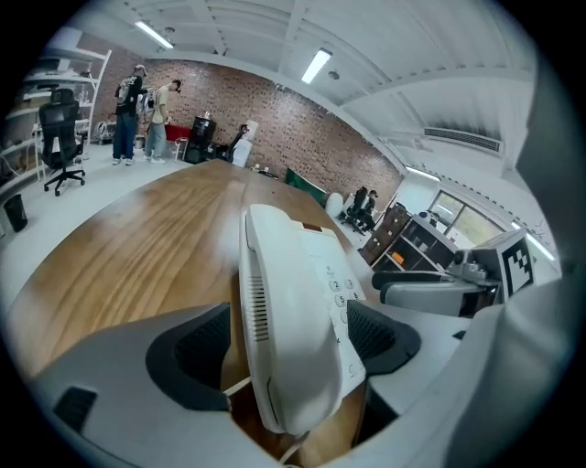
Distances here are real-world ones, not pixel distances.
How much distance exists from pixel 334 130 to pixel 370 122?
3.123 ft

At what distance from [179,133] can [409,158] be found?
5.833m

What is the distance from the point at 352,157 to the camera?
335.7 centimetres

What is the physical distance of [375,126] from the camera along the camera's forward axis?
8.757ft

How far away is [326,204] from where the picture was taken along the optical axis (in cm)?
387.0

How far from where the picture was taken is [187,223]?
202mm

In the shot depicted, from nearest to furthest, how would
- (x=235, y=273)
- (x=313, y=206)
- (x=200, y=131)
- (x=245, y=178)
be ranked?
(x=235, y=273) → (x=245, y=178) → (x=313, y=206) → (x=200, y=131)

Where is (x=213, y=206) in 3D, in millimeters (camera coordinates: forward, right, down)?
(283, -177, -60)

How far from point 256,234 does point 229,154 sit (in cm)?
264.8

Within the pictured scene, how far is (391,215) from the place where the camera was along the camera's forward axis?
1.504 m

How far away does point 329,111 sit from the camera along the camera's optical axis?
2.624 metres

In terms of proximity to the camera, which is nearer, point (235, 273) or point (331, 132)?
point (235, 273)

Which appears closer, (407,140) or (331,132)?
(407,140)

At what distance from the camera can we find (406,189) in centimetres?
380.1

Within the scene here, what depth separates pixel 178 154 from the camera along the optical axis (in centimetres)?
227.7

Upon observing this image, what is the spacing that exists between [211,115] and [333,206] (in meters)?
3.786

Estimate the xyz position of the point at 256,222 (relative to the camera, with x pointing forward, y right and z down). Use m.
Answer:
(0.132, -0.035, -0.010)
